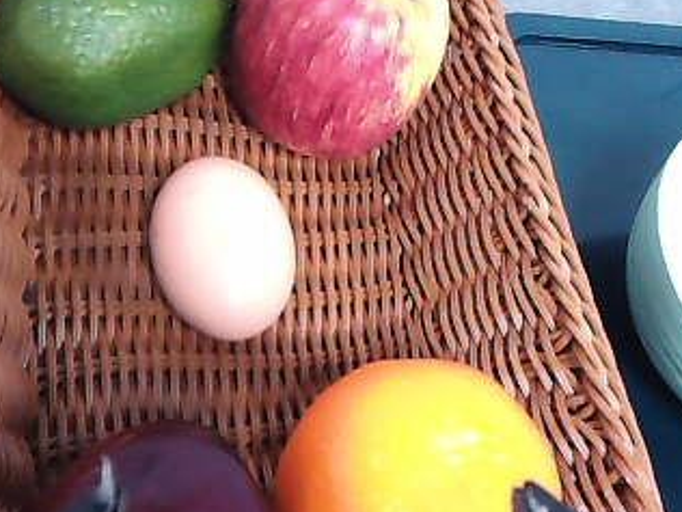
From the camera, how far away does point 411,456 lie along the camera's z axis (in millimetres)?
251

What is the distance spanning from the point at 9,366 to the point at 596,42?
307mm

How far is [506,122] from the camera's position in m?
0.333

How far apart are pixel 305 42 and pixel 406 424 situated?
0.125 metres

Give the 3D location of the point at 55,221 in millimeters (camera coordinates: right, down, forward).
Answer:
(-92, -11, 315)

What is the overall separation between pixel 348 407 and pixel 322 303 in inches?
3.01

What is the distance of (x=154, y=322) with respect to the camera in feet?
1.020

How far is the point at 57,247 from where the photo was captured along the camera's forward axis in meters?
0.309

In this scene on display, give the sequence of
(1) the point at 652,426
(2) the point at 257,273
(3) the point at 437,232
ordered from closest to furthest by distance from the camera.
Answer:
(2) the point at 257,273 → (3) the point at 437,232 → (1) the point at 652,426

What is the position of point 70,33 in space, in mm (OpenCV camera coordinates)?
(-80, -66, 291)

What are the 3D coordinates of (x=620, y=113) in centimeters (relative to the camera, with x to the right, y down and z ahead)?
(12.5, -6.4, 44.4)

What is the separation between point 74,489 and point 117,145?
0.143 metres

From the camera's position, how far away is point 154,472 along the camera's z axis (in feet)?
0.748

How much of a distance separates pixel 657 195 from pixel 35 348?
0.715ft

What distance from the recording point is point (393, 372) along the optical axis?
0.885 feet

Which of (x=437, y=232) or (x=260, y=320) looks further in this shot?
(x=437, y=232)

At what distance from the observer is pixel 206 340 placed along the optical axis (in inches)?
12.31

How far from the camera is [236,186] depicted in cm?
30.0

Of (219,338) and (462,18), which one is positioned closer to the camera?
(219,338)

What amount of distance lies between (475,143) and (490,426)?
11.7cm

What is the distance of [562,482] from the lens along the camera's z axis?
291 millimetres

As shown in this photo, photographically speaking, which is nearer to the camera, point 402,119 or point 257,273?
point 257,273

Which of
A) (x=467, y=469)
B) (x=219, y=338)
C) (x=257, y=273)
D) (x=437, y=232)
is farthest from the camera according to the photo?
(x=437, y=232)
